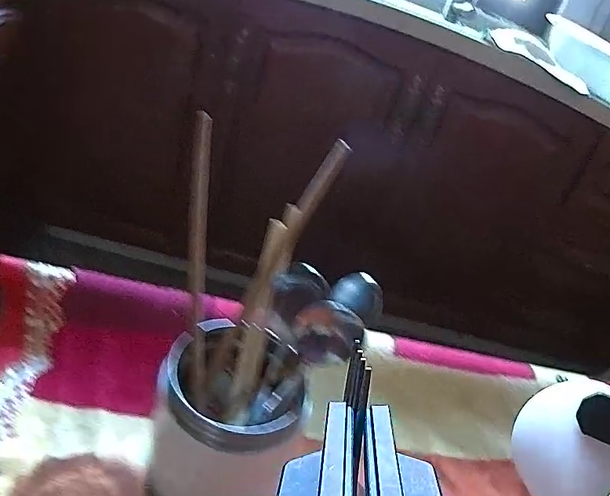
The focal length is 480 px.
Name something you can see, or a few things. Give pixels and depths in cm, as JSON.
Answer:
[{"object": "patterned blanket", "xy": [63, 468], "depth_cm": 29.9}]

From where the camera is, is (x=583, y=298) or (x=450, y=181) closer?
(x=450, y=181)

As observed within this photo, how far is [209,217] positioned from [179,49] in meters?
0.397

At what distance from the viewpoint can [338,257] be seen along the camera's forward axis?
45.78 inches

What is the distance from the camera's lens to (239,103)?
0.967m

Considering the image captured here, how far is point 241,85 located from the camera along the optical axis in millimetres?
945

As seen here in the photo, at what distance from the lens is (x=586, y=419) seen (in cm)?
16.2

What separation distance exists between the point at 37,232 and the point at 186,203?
436mm

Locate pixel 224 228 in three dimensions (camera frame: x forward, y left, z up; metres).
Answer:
(1.141, 0.190, 0.047)

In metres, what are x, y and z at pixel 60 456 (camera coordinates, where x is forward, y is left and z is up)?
(0.306, 0.187, -0.148)

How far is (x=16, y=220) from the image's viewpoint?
3.306 ft

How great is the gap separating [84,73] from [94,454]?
0.875 meters

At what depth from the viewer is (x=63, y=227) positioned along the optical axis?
116.4 centimetres

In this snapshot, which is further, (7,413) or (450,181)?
(450,181)

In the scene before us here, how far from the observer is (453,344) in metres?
1.279

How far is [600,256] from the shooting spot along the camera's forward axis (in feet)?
3.509

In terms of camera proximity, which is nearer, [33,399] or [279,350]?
[279,350]

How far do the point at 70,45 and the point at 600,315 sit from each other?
1491mm
